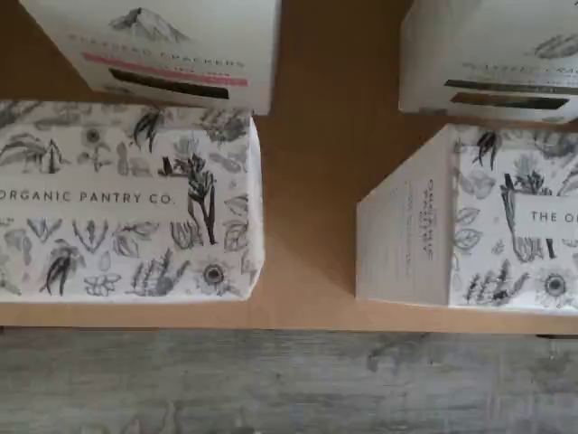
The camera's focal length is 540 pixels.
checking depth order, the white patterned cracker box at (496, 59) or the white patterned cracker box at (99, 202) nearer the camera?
the white patterned cracker box at (99, 202)
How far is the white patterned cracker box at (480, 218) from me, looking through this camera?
approx. 183 mm
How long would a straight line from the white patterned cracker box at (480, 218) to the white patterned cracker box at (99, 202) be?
approx. 124 mm
